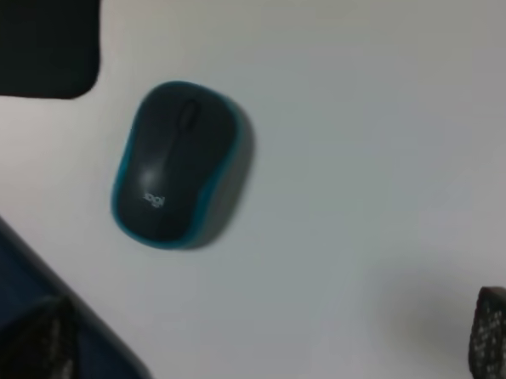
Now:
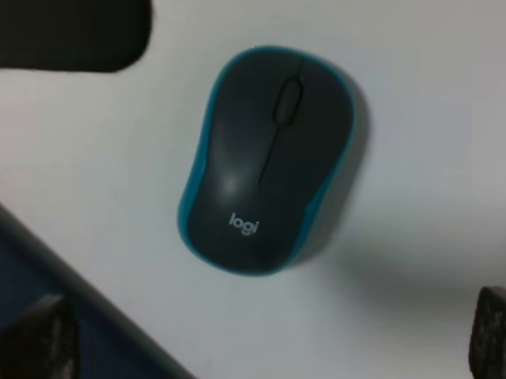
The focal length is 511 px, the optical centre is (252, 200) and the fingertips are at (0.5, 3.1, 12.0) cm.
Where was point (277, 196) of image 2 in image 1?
[177, 179]
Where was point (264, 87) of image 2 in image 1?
[171, 106]
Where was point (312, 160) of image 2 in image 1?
[204, 156]
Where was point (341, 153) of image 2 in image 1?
[226, 155]
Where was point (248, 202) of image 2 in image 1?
[157, 183]
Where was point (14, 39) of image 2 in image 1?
[6, 76]
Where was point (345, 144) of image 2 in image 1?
[229, 149]
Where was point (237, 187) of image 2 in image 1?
[149, 173]
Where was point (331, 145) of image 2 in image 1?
[218, 148]
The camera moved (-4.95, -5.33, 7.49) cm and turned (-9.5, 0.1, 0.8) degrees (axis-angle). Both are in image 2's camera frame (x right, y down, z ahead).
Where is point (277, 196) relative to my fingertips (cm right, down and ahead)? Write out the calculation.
In image 1: (177, 179)
Lens distortion: small
With the camera's turn undone = (177, 179) rotated by (9.5, -0.1, -0.8) degrees = (174, 94)
Shift in x = 174 − 277 = -103 px
Pixels from centre = 174 − 252 = -78 px
Depth = (focal length × move right − pixels from centre × move ahead) ÷ shift = (511 × (-4.95) − (-78) × 7.49) ÷ (-103) = (-2529.45 − (-584.22)) ÷ (-103) = -1945.23 ÷ (-103) = 18.9 cm
Right of the camera = (x − centre x) × depth ÷ focal length = (277 − 252) × 18.9 ÷ 511 = 0.9 cm
Down from the camera = (y − centre y) × depth ÷ focal length = (196 − 200) × 18.9 ÷ 511 = -0.1 cm
From the fingertips = (right, down, depth) − fingertips = (0.9, -0.1, 18.9) − (0.5, 3.1, 12.0) = (0.4, -3.2, 6.9) cm
Between the fingers? no
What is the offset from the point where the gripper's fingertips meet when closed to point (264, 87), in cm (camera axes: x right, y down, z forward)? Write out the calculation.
In image 1: (171, 106)
Lens distortion: small
With the camera's turn undone = (171, 106) rotated by (9.5, -0.1, -0.8) degrees = (164, 16)
Shift in x = 164 − 264 = -100 px
Pixels from centre = 164 − 252 = -88 px
Depth = (focal length × move right − pixels from centre × move ahead) ÷ shift = (511 × (-4.95) − (-88) × 7.49) ÷ (-100) = (-2529.45 − (-659.12)) ÷ (-100) = -1870.33 ÷ (-100) = 18.7 cm
Right of the camera = (x − centre x) × depth ÷ focal length = (264 − 252) × 18.7 ÷ 511 = 0.4 cm
Down from the camera = (y − centre y) × depth ÷ focal length = (87 − 200) × 18.7 ÷ 511 = -4.1 cm
From the fingertips = (right, down, depth) − fingertips = (0.4, -4.1, 18.7) − (0.5, 3.1, 12.0) = (-0.1, -7.2, 6.7) cm
Between the fingers? no
